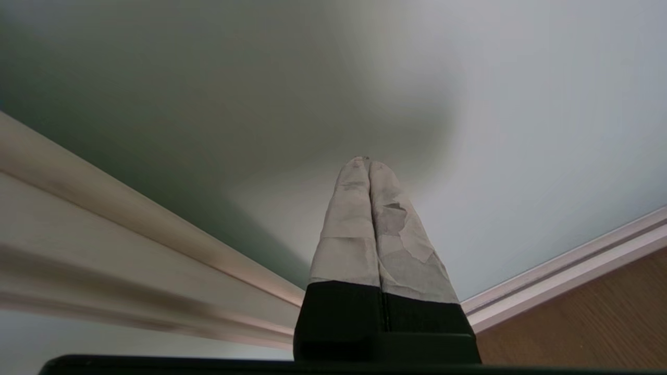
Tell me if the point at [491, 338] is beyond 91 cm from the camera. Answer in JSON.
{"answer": false}
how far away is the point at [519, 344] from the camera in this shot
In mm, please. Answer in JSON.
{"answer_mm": 651}
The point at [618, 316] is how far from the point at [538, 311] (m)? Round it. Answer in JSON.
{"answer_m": 0.14}
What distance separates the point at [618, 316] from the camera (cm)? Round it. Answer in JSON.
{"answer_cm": 64}
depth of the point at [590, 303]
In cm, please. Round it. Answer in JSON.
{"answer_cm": 66}
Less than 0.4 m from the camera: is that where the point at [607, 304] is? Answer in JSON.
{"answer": false}
